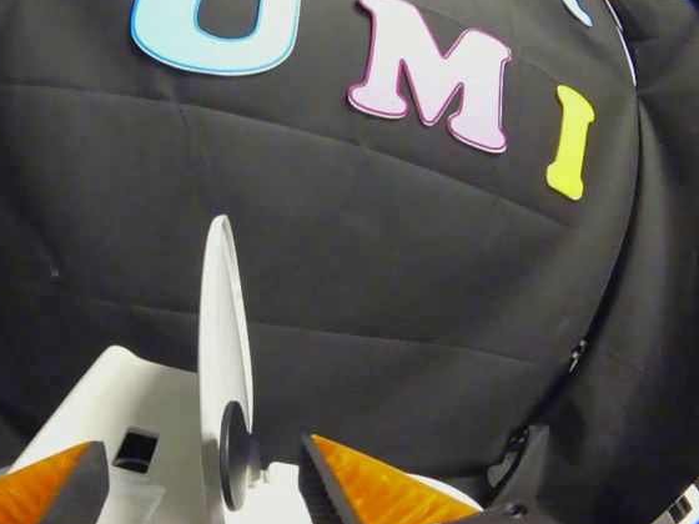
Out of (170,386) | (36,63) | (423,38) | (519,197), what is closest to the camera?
(170,386)

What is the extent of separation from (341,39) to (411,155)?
0.276 m

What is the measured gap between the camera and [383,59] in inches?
27.08

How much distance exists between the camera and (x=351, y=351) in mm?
805

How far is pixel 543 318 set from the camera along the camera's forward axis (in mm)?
985

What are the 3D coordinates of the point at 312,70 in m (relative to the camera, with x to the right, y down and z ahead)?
(-0.038, -0.384, 0.650)

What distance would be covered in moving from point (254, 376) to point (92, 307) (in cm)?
33.9

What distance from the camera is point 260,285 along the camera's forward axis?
70.3 centimetres

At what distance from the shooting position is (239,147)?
63.6 centimetres

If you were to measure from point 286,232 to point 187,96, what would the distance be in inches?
12.37

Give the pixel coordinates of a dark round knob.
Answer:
(234, 456)

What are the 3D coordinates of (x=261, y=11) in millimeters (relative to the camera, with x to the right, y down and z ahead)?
(-108, -510, 590)

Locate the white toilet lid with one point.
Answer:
(222, 341)

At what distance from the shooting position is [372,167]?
2.393 feet

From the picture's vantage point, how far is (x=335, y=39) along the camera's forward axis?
0.650 m

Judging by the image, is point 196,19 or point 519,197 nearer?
point 196,19

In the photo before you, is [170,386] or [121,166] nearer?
[170,386]

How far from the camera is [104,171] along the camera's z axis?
21.91 inches

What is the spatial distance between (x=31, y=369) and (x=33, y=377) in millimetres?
21
